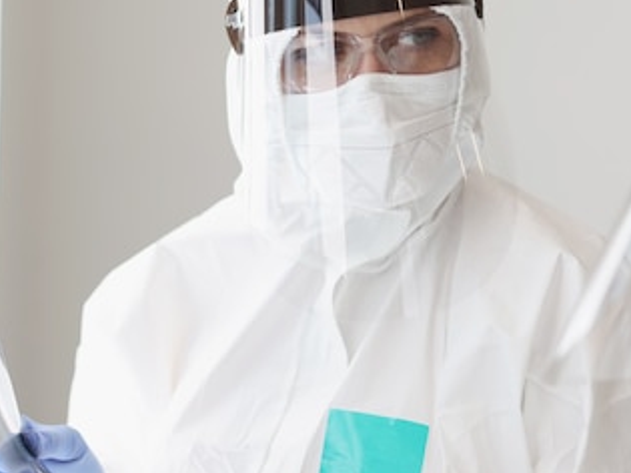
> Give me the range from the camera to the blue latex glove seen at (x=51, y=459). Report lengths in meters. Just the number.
1.49
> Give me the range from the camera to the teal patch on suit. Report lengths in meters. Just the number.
1.52
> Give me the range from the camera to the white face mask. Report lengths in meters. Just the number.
1.57
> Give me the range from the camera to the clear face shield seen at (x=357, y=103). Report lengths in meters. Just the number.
1.56
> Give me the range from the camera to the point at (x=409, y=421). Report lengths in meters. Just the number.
1.54
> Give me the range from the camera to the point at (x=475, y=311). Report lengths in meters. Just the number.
1.57
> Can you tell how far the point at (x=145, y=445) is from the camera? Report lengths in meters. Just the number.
1.60
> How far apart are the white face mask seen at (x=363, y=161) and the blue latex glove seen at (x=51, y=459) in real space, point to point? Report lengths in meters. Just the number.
0.33
